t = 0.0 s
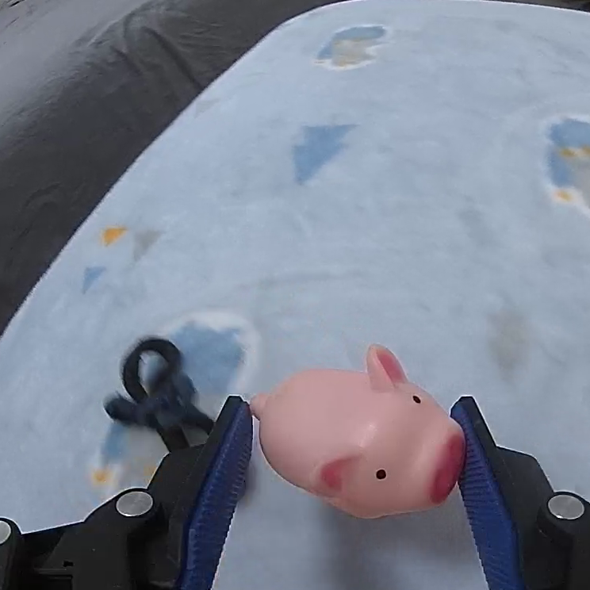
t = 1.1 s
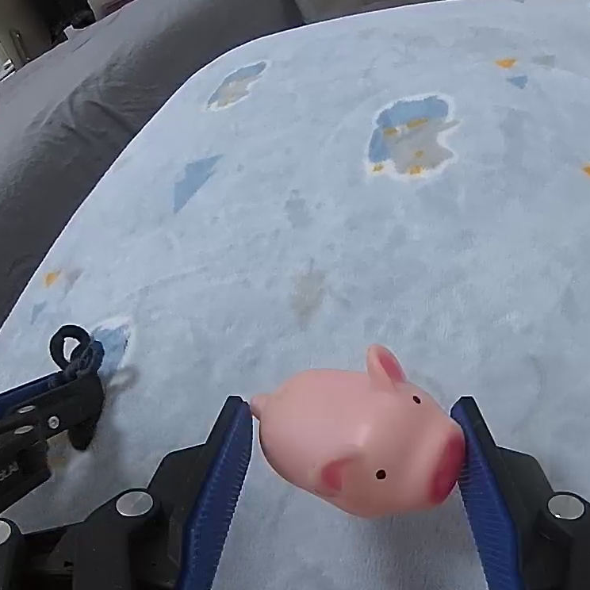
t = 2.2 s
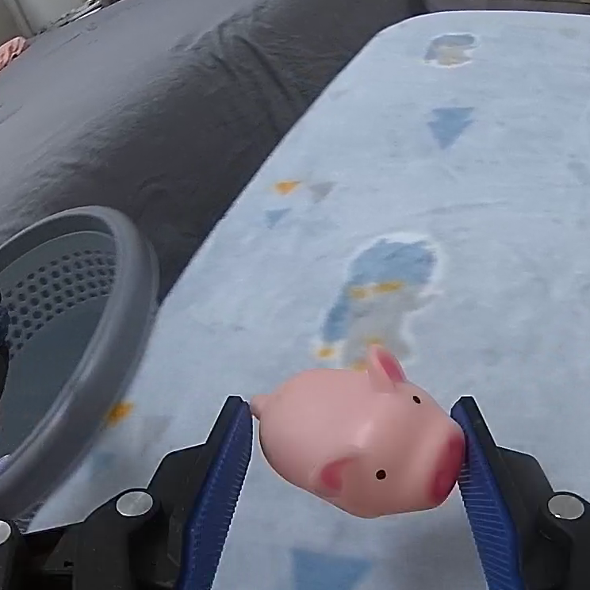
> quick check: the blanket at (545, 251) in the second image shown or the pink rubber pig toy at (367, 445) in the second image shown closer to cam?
The pink rubber pig toy.
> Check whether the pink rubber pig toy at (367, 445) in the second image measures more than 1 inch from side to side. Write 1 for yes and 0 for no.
1
